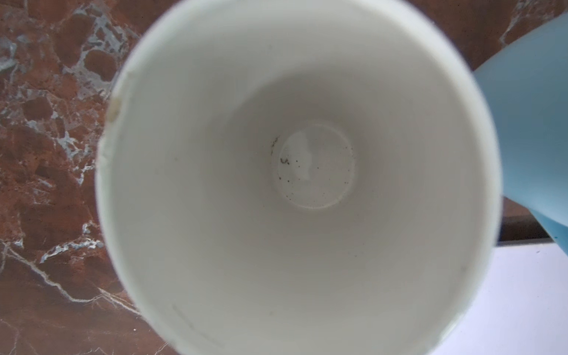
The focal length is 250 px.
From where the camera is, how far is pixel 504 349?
0.179m

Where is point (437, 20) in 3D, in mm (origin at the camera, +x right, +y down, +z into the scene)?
(89, -84, 146)

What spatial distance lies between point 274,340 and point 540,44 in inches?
4.96

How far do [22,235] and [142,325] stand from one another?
0.110 meters

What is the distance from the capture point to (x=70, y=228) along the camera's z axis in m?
0.190

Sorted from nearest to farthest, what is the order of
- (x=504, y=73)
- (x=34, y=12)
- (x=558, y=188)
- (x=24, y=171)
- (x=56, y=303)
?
(x=558, y=188)
(x=504, y=73)
(x=34, y=12)
(x=24, y=171)
(x=56, y=303)

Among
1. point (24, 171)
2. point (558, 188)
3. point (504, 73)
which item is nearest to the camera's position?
point (558, 188)

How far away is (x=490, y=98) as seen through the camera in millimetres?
104

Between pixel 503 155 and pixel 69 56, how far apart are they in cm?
23.9

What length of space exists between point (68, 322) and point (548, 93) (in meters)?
0.323

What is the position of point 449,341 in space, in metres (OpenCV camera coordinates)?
(0.130, 0.120, 0.182)

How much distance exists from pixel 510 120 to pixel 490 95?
0.063 feet

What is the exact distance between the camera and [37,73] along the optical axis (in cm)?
16.9

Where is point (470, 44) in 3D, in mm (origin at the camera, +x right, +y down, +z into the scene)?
(110, -72, 146)

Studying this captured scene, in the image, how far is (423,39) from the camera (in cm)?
4.1

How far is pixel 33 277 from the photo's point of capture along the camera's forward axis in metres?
0.201

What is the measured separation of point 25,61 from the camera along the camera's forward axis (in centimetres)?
16.9

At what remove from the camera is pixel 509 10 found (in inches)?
5.59

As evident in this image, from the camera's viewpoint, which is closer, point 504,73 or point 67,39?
point 504,73

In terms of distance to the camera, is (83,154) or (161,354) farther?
(161,354)

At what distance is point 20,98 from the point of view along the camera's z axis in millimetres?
173

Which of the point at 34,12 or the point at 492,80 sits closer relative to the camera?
the point at 492,80

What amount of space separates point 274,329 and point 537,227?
7.93 inches
